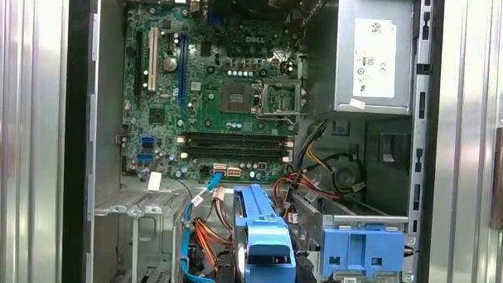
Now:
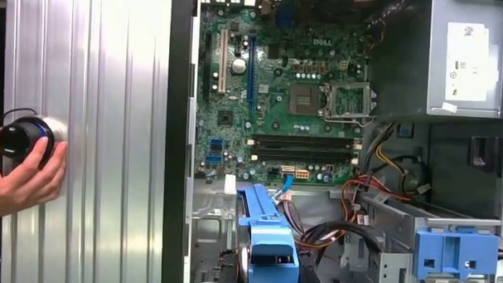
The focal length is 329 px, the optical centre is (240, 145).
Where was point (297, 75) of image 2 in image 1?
[229, 73]
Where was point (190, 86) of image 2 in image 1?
[90, 83]
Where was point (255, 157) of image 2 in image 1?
[185, 155]
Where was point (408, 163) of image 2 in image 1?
[345, 161]
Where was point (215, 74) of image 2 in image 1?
[145, 72]
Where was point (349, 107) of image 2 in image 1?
[282, 104]
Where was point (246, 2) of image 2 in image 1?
[176, 0]
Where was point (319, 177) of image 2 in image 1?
[251, 174]
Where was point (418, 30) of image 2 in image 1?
[331, 26]
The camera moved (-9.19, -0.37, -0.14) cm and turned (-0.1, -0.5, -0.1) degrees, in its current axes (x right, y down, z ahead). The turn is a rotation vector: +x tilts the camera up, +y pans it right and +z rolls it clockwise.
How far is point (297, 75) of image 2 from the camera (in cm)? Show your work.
Same point in image 1: (229, 73)
Lens distortion: small
With the camera's turn undone = (229, 73) rotated by (0.1, 0.5, 0.1) degrees = (232, 72)
Parallax in x = 232 - 297 = -65 px
Pixels from centre = 232 - 240 = -8 px
Depth = (focal length * move right - pixels from centre * move ahead) / parallax = (329 * (-9.19) - (-8) * (-0.14)) / (-65) = (-3023.51 - 1.12) / (-65) = -3024.63 / (-65) = 46.5 cm
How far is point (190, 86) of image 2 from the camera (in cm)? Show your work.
Same point in image 1: (90, 83)
Lens distortion: small
With the camera's turn undone = (90, 83) rotated by (0.1, 0.5, 0.1) degrees = (94, 82)
Parallax in x = 94 - 190 = -96 px
Pixels from centre = 94 - 240 = -146 px
Depth = (focal length * move right - pixels from centre * move ahead) / parallax = (329 * (-9.19) - (-146) * (-0.14)) / (-96) = (-3023.51 - 20.44) / (-96) = -3043.95 / (-96) = 31.7 cm
